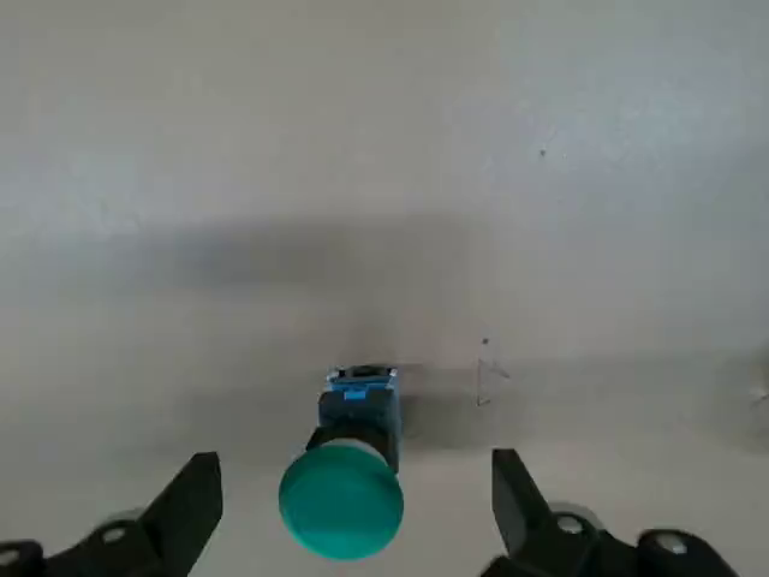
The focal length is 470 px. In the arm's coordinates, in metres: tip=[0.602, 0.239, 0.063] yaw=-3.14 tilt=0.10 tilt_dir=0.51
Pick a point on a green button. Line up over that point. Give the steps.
Green button: at (343, 500)
Where the gripper would land: (360, 453)
Error right in the image ≈ -0.003 m
Error up in the image ≈ -0.006 m
Image right, in the arm's axes = (cos(yaw), sin(yaw)) = (cos(-3.14), sin(-3.14)) = (-1.000, -0.002)
Image up, in the arm's axes = (-sin(yaw), cos(yaw)) = (0.002, -1.000)
Move = error right * image right + error up * image up = -0.003 * (-1.000, -0.002) + (-0.006) * (0.002, -1.000) = (0.003, 0.006) m
Goal = tip + move = (0.602, 0.239) + (0.003, 0.006) = (0.605, 0.245) m
Distance to move = sqrt(0.003^2 + 0.006^2) = 0.007 m
Lined up before the move (within 0.02 m)? 0.007 < 0.02, so yes
